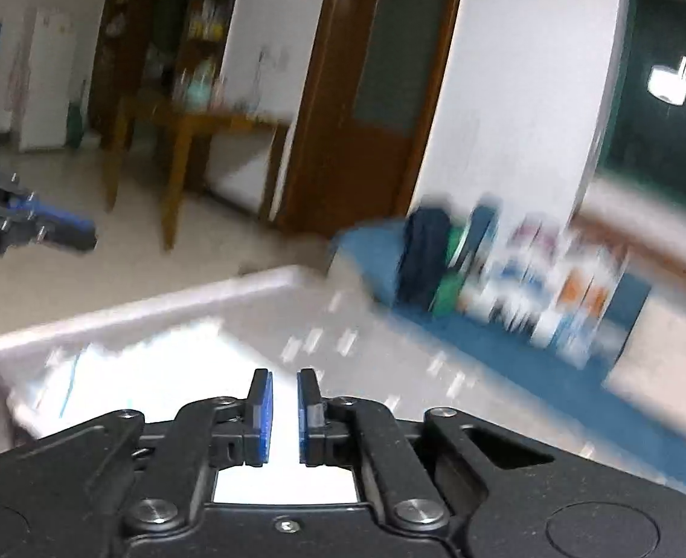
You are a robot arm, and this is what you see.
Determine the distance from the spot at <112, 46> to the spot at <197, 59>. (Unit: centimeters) approximately 124 centimeters
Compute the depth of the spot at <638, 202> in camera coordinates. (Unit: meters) approximately 2.02 meters
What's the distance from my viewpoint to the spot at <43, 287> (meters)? approximately 1.62 meters
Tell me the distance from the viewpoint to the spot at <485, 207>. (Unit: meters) approximately 1.85 meters
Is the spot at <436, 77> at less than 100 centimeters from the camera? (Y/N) N
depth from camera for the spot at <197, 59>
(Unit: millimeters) approximately 3159 millimeters
